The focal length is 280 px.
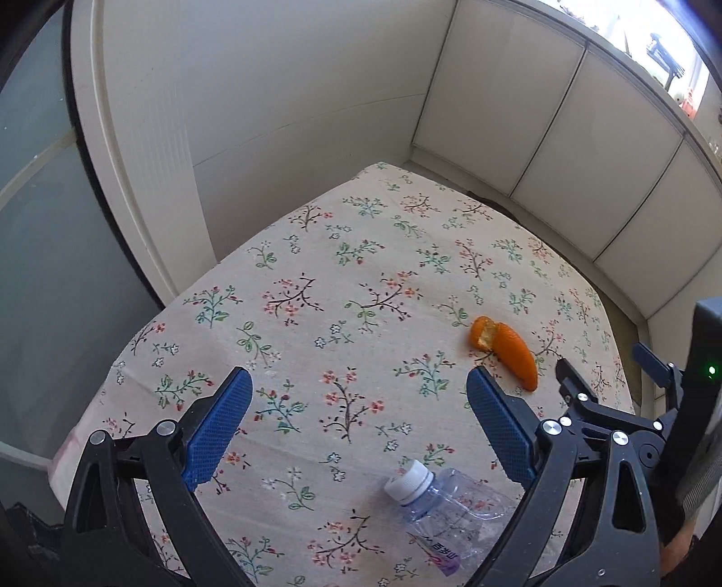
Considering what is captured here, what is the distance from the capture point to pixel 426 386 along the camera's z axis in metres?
0.23

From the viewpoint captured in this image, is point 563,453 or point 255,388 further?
point 255,388

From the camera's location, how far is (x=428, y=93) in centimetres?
72.4

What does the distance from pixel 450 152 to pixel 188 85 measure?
2.807 ft

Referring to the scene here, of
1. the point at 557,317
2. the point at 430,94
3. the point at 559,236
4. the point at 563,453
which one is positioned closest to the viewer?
the point at 563,453

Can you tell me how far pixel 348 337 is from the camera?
9.49 inches

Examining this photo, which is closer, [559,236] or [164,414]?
[164,414]

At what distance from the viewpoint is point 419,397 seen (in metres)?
0.22

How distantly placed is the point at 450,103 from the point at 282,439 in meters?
0.96

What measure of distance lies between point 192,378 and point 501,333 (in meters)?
0.28

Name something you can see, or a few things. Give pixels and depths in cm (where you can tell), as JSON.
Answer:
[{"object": "crushed clear plastic bottle", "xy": [446, 505]}, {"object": "floral tablecloth", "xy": [315, 252], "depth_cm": 28.7}]

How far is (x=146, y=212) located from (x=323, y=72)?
0.39 metres

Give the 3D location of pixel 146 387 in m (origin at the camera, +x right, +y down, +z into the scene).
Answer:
(-0.180, 0.077, 0.173)

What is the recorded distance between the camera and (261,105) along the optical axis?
318mm

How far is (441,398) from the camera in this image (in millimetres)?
224

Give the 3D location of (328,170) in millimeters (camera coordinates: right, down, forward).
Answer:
(-74, -282, 582)

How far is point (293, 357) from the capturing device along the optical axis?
221 mm

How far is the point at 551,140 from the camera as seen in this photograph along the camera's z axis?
598mm
